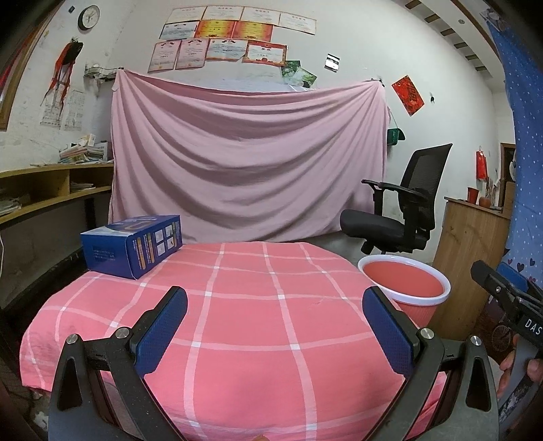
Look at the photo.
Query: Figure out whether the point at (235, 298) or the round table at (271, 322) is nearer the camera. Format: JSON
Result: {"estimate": "round table at (271, 322)"}
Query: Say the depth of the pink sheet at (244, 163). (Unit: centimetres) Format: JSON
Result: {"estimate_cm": 114.4}
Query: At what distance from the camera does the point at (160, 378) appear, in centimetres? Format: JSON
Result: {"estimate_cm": 13.1}
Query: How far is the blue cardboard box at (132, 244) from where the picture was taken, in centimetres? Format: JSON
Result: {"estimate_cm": 27.4}
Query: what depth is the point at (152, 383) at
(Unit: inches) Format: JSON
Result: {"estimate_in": 4.8}
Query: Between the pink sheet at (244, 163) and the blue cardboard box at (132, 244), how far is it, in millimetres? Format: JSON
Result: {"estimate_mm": 961}
